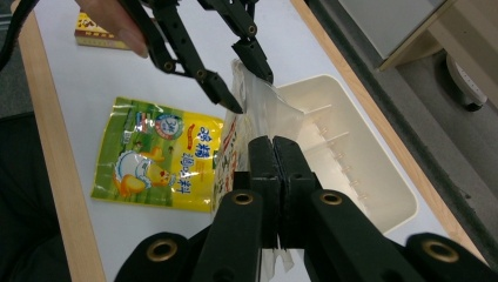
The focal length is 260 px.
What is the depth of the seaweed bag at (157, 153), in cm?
37.3
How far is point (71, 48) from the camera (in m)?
0.407
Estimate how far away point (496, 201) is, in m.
1.303
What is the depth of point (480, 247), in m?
1.170
